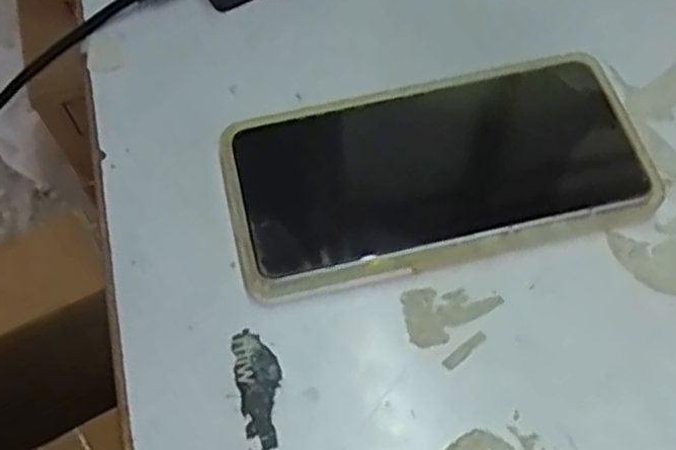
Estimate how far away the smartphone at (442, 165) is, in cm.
31.2
